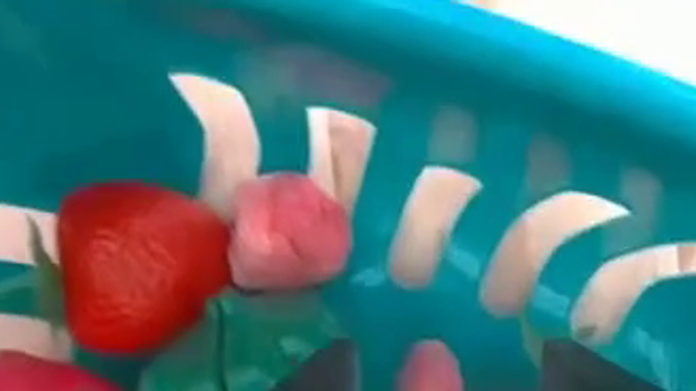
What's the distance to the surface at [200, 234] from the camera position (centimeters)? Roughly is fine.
16 cm from the camera.
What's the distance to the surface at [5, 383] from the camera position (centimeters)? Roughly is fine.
15 cm from the camera.
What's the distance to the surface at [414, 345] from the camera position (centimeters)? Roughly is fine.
18 cm from the camera.
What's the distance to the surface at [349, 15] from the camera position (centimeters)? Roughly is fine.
9 cm from the camera.
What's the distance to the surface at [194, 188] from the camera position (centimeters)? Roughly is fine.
19 cm from the camera.
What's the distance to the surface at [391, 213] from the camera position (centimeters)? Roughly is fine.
19 cm from the camera.
